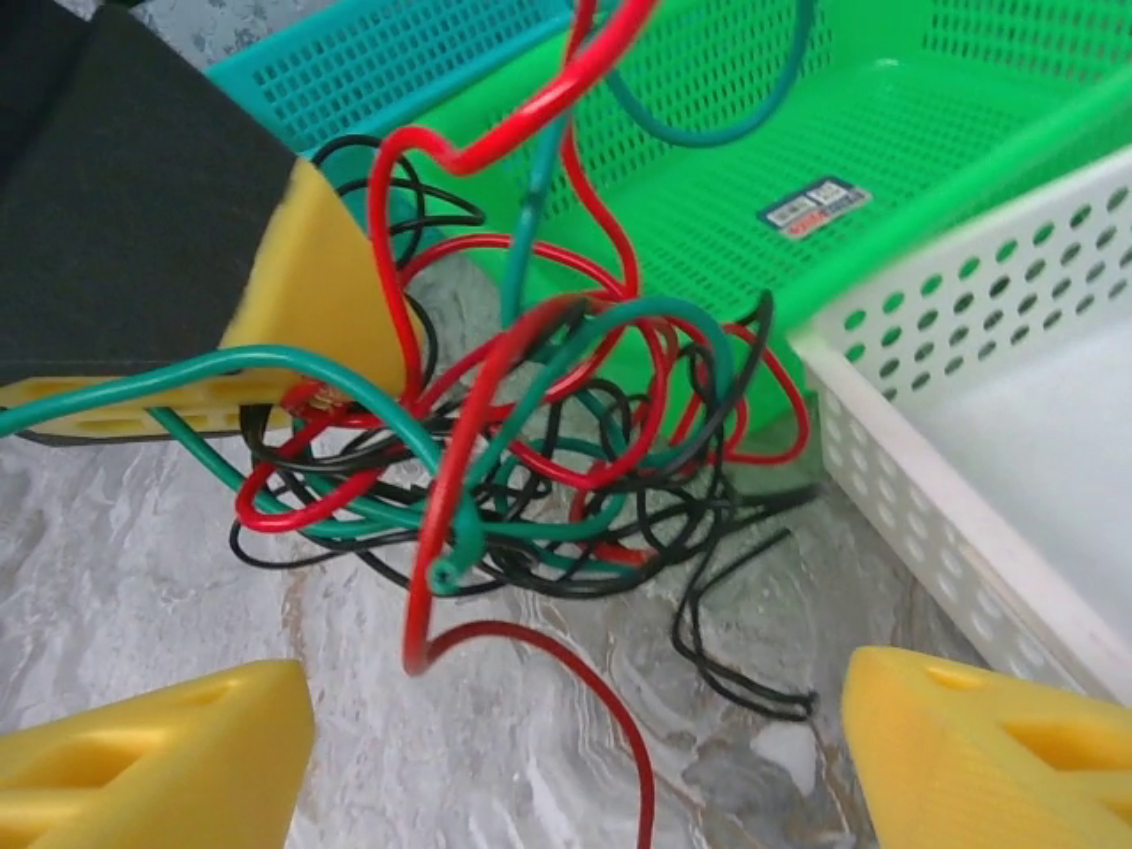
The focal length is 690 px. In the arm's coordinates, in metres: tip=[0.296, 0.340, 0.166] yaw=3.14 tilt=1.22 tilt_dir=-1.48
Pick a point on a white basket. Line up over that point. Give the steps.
White basket: pixel (973, 370)
Where the gripper would land: below the picture
Gap right in the picture ~ 0.133 m
Gap up in the picture ~ 0.162 m
Picture right, in the arm's axes = (cos(yaw), sin(yaw)) = (cos(3.14), sin(3.14)) = (-1.000, 0.002)
Picture up, in the arm's axes = (-sin(yaw), cos(yaw)) = (-0.002, -1.000)
Move = gap right * picture right + gap up * picture up = 0.133 * (-1.000, 0.002) + 0.162 * (-0.002, -1.000) = (-0.133, -0.162) m
Goal = tip + move = (0.296, 0.340) + (-0.133, -0.162) = (0.163, 0.178) m
Distance to move = sqrt((-0.133)**2 + (-0.162)**2) = 0.210 m
Lined up before the move (within 0.02 m)? 0.210 >= 0.02, so no
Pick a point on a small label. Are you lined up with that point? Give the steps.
Small label: pixel (826, 198)
Where the gripper would land: below the picture
Gap right in the picture ~ 0.117 m
Gap up in the picture ~ 0.313 m
Picture right, in the arm's axes = (cos(yaw), sin(yaw)) = (cos(3.14), sin(3.14)) = (-1.000, 0.002)
Picture up, in the arm's axes = (-sin(yaw), cos(yaw)) = (-0.002, -1.000)
Move = gap right * picture right + gap up * picture up = 0.117 * (-1.000, 0.002) + 0.313 * (-0.002, -1.000) = (-0.118, -0.313) m
Goal = tip + move = (0.296, 0.340) + (-0.118, -0.313) = (0.178, 0.027) m
Distance to move = sqrt((-0.118)**2 + (-0.313)**2) = 0.335 m
Lined up (within 0.02 m)? 0.335 >= 0.02, so no
